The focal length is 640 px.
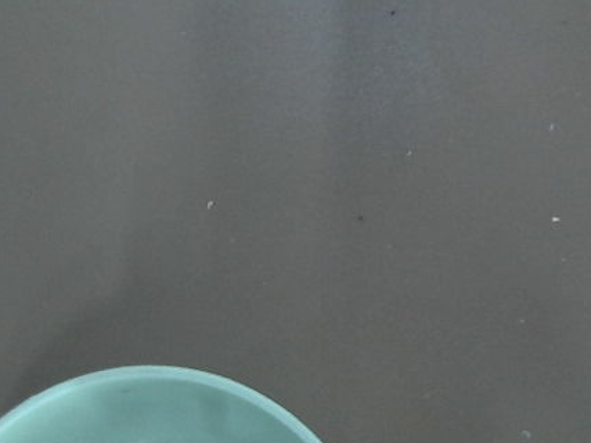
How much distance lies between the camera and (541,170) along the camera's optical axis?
0.246m

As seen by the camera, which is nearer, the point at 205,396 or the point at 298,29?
the point at 205,396

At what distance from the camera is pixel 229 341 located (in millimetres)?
243

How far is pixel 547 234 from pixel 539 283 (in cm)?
1.9

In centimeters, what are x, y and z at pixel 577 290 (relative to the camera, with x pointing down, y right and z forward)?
(2.6, 10.7, 23.7)

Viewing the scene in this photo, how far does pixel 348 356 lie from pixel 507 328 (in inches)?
2.40

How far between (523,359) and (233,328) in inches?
4.32

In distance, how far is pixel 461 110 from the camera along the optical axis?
0.828 ft

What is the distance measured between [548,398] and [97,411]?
0.517 feet

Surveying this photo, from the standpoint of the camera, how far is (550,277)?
0.239m

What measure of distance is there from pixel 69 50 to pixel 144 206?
73 millimetres

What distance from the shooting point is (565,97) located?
0.821 ft

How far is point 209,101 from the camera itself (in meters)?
0.260

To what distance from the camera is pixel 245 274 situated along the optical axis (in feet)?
0.809

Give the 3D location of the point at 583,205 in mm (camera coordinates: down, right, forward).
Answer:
(-6, 112, 243)

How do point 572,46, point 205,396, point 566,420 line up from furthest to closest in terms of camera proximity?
point 572,46, point 566,420, point 205,396

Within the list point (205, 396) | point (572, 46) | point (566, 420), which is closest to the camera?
point (205, 396)

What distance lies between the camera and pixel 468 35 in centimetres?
25.7

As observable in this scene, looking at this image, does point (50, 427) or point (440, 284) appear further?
point (440, 284)

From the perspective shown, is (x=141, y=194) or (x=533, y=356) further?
(x=141, y=194)

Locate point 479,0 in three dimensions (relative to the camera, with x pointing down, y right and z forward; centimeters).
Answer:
(-9.1, 7.5, 26.0)

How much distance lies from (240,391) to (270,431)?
0.017 metres

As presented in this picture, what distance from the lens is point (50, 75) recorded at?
26.6 centimetres
